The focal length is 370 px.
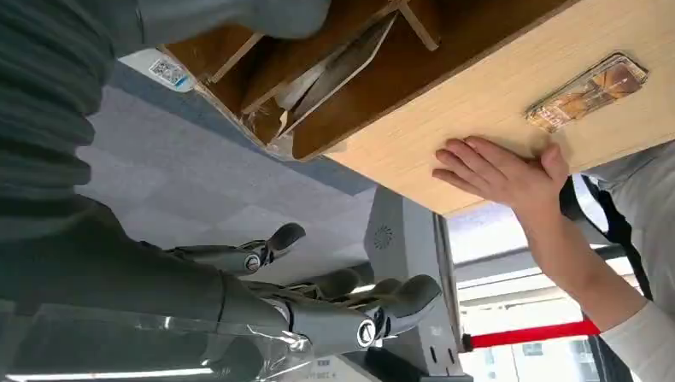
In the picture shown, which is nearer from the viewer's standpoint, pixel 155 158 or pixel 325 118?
pixel 325 118

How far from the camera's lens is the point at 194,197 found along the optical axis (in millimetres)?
2166

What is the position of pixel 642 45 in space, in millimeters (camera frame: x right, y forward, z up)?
(263, 314, 125)

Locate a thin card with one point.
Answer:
[337,69]

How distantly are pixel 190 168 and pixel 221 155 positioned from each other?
22.3 cm

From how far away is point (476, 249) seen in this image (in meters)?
3.04

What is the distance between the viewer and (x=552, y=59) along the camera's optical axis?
327mm

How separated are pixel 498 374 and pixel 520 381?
0.668 ft

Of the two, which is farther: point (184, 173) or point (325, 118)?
point (184, 173)

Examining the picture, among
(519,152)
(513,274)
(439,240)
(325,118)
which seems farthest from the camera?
(513,274)

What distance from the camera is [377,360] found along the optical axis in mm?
1145

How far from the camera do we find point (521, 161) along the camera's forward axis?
445mm

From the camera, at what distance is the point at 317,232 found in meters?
2.67

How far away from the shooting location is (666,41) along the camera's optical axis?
0.31 m

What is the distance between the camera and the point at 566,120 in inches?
15.18

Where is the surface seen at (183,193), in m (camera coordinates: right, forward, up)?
(-0.884, 2.123, -0.015)

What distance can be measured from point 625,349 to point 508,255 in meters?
2.75

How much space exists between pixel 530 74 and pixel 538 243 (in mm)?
318
